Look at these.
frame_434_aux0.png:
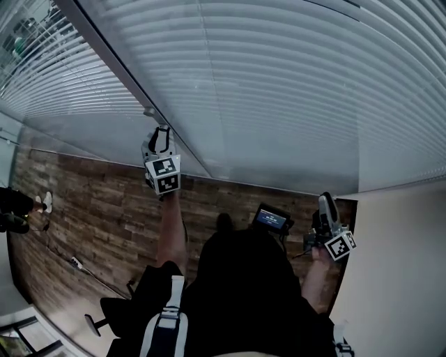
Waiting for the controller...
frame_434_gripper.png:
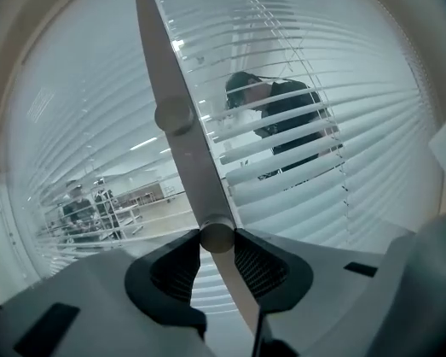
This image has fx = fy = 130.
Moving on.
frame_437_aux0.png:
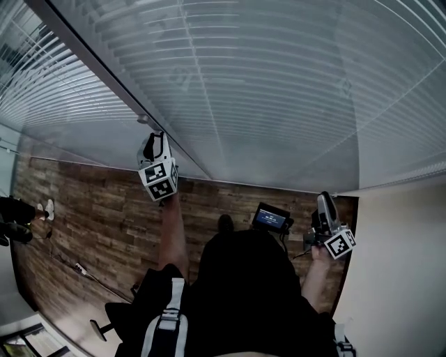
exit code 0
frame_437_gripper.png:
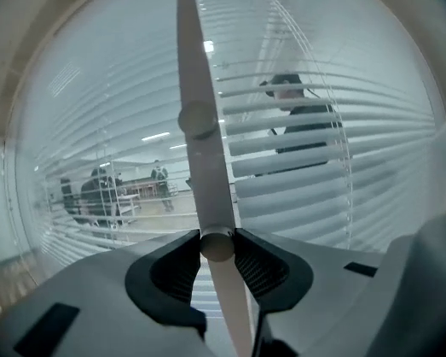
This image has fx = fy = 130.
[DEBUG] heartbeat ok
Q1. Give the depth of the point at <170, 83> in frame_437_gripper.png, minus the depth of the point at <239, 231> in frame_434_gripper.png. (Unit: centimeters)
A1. 2.9 centimetres

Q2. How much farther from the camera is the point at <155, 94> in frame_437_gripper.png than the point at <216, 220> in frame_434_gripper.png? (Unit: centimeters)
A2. 2.5 centimetres

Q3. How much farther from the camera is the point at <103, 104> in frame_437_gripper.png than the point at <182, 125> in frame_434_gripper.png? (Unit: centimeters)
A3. 3.2 centimetres

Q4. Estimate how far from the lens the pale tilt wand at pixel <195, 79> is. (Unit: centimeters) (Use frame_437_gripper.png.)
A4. approximately 10.7 centimetres

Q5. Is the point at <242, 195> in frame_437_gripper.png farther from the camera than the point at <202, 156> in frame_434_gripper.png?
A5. yes

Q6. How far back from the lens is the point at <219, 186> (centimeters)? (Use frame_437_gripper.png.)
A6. approximately 11.3 centimetres

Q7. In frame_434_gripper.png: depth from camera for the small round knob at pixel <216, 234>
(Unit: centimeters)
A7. approximately 9.6 centimetres

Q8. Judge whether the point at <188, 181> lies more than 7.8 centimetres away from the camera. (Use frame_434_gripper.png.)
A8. yes

